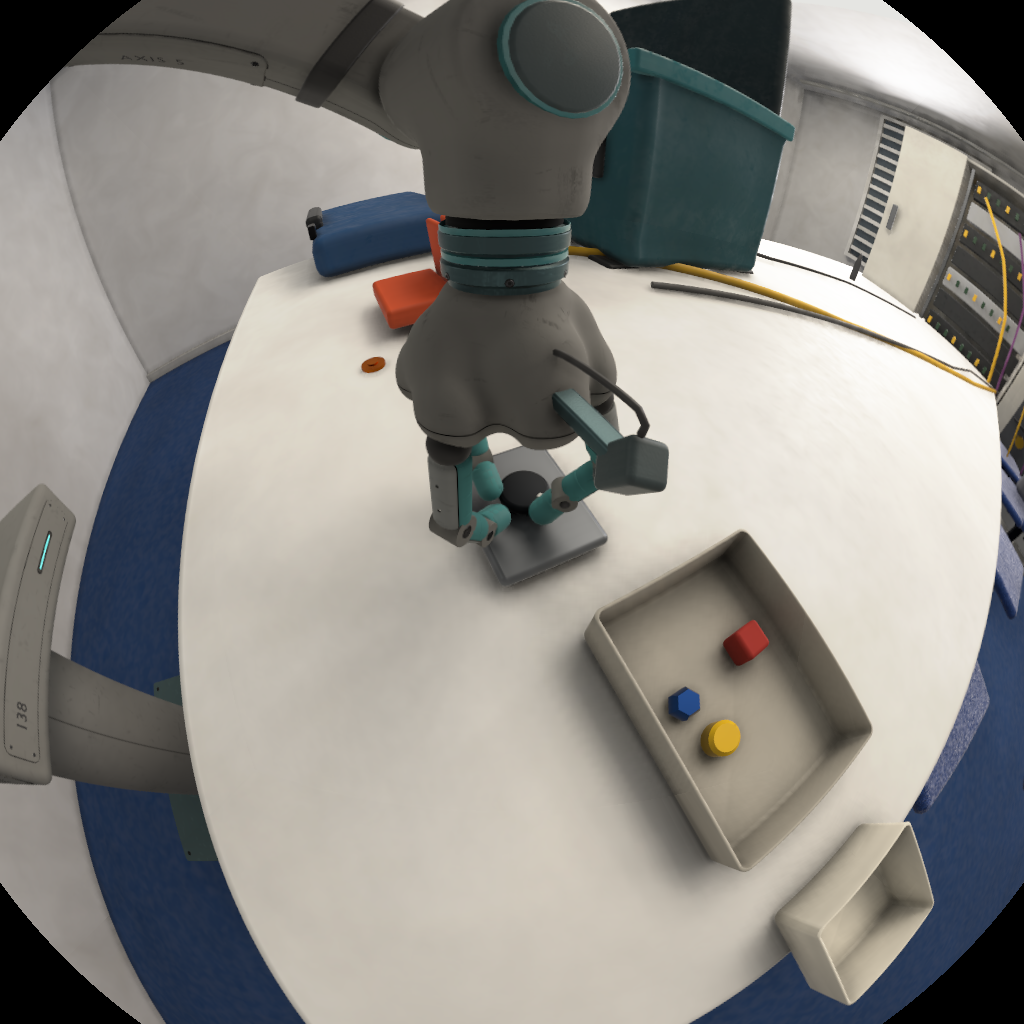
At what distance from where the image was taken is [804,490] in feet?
1.198

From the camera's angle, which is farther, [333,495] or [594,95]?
[333,495]

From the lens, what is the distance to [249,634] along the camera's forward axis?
10.51 inches

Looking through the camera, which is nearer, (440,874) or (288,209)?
(440,874)

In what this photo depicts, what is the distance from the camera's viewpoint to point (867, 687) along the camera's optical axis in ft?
0.738

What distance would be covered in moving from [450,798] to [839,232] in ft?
20.007

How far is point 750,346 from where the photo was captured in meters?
0.568

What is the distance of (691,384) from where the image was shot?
0.474 m

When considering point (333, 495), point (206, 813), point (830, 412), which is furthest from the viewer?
point (830, 412)

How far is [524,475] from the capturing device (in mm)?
324

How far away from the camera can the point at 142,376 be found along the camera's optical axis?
192.3 cm

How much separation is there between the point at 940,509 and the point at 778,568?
18.88 inches

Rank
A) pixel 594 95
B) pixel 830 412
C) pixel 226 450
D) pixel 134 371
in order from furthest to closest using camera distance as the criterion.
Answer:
1. pixel 134 371
2. pixel 830 412
3. pixel 226 450
4. pixel 594 95

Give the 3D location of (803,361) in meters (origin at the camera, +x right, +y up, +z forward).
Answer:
(0.581, 0.300, 0.562)

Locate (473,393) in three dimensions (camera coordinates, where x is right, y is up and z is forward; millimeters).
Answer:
(-17, 52, 161)

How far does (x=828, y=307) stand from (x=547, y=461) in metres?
1.339

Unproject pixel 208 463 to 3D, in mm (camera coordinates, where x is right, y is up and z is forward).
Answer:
(-401, 64, 389)

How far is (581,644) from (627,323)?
21.24 inches

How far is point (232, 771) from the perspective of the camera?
0.195 m

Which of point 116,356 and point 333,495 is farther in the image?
point 116,356

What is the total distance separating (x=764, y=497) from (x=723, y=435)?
9.8 cm

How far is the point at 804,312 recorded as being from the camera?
71.0cm

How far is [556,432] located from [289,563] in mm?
281
